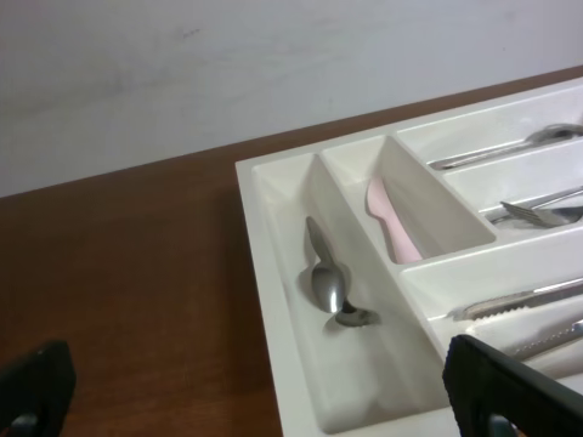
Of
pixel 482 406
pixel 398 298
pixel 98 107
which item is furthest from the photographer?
pixel 98 107

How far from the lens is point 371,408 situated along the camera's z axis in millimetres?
246

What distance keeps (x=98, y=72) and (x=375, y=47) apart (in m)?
0.40

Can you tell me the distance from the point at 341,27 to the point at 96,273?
0.45 m

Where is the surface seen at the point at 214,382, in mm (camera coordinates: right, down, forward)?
(-55, 118, 277)

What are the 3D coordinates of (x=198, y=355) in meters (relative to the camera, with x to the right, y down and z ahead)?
(-0.072, 0.105, 0.299)

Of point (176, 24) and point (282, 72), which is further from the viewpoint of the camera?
point (282, 72)

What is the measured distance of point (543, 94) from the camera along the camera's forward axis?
0.46 m

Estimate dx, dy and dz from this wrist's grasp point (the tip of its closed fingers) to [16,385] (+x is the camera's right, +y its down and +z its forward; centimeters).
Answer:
(-4.4, -0.2, -2.5)

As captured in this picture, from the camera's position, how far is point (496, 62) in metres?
0.62

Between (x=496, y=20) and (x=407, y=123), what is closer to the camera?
(x=407, y=123)

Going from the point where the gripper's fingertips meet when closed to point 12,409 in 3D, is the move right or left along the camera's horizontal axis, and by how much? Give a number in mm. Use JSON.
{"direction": "left", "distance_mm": 44}

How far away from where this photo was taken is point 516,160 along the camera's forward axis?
1.212 ft

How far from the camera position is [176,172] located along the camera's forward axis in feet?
1.85

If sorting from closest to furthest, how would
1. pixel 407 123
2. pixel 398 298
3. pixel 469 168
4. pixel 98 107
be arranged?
pixel 398 298, pixel 469 168, pixel 407 123, pixel 98 107

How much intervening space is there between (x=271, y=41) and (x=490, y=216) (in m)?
0.37

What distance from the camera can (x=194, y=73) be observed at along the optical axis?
1.816 feet

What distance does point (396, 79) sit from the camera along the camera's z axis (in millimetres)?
608

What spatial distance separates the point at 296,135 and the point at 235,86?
11.6 cm

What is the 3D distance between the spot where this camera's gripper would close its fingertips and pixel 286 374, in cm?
13.5

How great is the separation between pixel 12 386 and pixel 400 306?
232mm

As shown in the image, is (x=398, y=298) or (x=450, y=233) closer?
(x=398, y=298)

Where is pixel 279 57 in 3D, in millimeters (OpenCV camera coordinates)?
(-18, -229, 562)

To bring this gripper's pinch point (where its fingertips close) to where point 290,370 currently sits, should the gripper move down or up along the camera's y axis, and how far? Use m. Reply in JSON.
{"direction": "down", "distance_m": 0.051}

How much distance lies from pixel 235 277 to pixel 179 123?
0.32 metres

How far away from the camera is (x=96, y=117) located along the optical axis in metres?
0.56

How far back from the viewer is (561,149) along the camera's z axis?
14.71 inches
